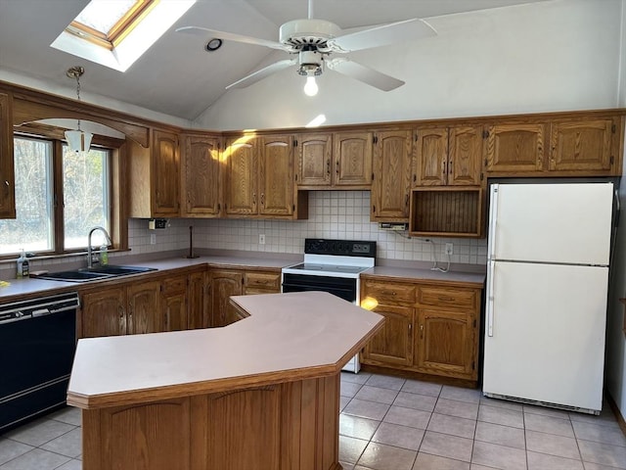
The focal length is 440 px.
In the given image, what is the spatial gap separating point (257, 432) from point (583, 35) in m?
3.95

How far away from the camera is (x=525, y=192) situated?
327 cm

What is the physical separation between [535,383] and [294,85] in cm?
356

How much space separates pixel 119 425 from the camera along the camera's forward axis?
1545 mm

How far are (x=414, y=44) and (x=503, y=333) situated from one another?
2.73 metres

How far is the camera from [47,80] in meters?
3.54

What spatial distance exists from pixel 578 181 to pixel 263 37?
3186mm

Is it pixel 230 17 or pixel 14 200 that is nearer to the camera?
pixel 14 200

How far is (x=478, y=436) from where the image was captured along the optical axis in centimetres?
291

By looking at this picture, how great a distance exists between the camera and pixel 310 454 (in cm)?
206

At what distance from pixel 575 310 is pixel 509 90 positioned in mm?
1972

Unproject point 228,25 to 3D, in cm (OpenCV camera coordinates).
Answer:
(-76, -188, 399)

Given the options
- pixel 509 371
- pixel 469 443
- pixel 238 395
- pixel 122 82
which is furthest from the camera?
pixel 122 82

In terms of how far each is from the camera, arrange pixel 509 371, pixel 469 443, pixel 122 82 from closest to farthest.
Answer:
pixel 469 443
pixel 509 371
pixel 122 82

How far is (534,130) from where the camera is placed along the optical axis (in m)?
3.54

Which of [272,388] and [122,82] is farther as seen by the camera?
[122,82]

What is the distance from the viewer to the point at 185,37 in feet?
12.5

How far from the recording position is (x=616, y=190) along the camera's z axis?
3.47 metres

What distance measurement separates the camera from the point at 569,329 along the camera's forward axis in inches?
126

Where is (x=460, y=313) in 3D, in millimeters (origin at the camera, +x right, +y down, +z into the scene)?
(1214, 649, 3645)

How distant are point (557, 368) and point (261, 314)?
230cm

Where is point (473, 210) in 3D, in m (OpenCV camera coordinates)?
(1.47, -0.23, 4.04)

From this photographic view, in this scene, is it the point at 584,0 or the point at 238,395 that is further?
the point at 584,0
